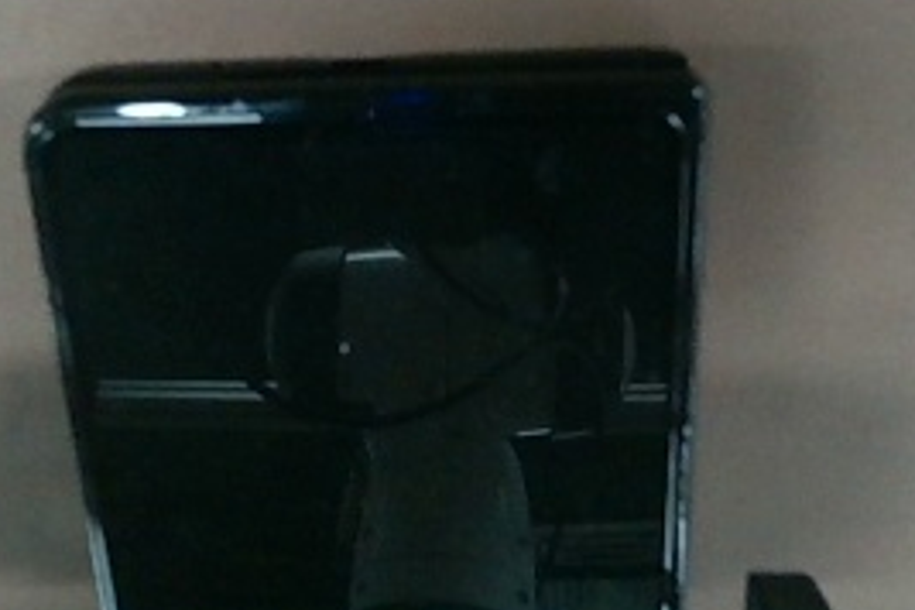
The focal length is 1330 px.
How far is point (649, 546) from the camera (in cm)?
15.5
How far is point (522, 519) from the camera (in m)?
0.153
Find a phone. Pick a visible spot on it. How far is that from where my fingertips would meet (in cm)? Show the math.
Where the fingertips would meet: pixel (366, 601), depth ~ 16.4 cm
Phone: pixel (371, 303), depth ~ 14.4 cm
Ahead = object depth - fingertip depth = 14.4 - 16.4 = -2.0 cm
Right of the fingertips ~ 0.2 cm
Down from the fingertips ~ -4.0 cm
Total distance = sqrt(ahead**2 + right**2 + down**2) = sqrt((-2.0)**2 + 0.2**2 + (-4.0)**2) = 4.5 cm
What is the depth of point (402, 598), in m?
0.156
